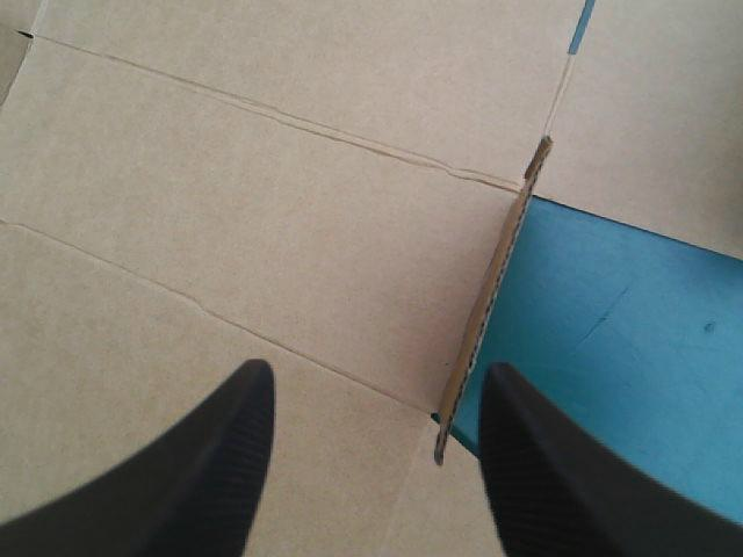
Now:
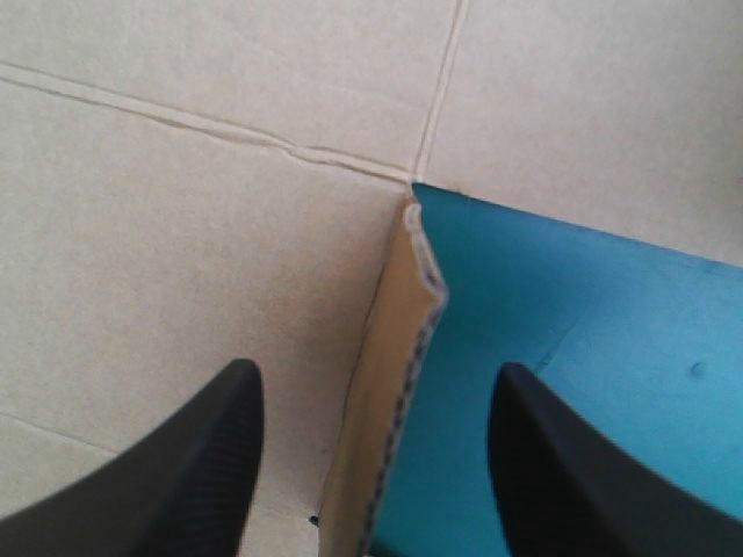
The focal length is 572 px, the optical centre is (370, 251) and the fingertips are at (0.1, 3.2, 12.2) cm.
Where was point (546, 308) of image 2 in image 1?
[606, 280]
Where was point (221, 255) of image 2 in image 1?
[397, 231]
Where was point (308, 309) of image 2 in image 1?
[447, 267]
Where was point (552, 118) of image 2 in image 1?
[610, 159]
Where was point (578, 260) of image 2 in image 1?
[627, 248]
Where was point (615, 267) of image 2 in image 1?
[652, 254]
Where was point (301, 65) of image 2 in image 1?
[461, 123]
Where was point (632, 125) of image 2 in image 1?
[660, 165]
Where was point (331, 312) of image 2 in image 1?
[461, 270]
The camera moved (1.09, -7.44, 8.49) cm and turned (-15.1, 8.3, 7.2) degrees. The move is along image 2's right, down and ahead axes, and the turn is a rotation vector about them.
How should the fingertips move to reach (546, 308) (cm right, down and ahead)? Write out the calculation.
In image 1: (606, 280)
Lens distortion: small
With the camera's turn undone = (606, 280) rotated by (15.1, -8.3, -7.2) degrees = (511, 105)
Shift in y = 105 - 308 = -203 px
Pixels from centre = 105 - 251 = -146 px
Depth = (focal length * move down - pixels from centre * move ahead) / shift = (572 * (-7.44) - (-146) * 8.49) / (-203) = (-4255.68 - (-1239.54)) / (-203) = -3016.14 / (-203) = 14.9 cm
Right of the camera = (x - centre x) * depth / focal length = (546 - 370) * 14.9 / 572 = 4.6 cm
Down from the camera = (y - centre y) * depth / focal length = (308 - 251) * 14.9 / 572 = 1.5 cm
From the fingertips = (right, down, depth) - fingertips = (4.6, 1.5, 14.9) - (0.1, 3.2, 12.2) = (4.5, -1.7, 2.7) cm
Between the fingers? no
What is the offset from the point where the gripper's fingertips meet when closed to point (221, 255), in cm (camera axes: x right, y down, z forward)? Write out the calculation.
In image 1: (397, 231)
Lens distortion: small
With the camera's turn undone = (397, 231) rotated by (15.1, -8.3, -7.2) degrees = (300, 77)
Shift in y = 77 - 255 = -178 px
Pixels from centre = 77 - 251 = -174 px
Depth = (focal length * move down - pixels from centre * move ahead) / shift = (572 * (-7.44) - (-174) * 8.49) / (-178) = (-4255.68 - (-1477.26)) / (-178) = -2778.42 / (-178) = 15.6 cm
Right of the camera = (x - centre x) * depth / focal length = (221 - 370) * 15.6 / 572 = -4.1 cm
Down from the camera = (y - centre y) * depth / focal length = (255 - 251) * 15.6 / 572 = 0.1 cm
From the fingertips = (right, down, depth) - fingertips = (-4.1, 0.1, 15.6) - (0.1, 3.2, 12.2) = (-4.2, -3.1, 3.4) cm
Between the fingers? no
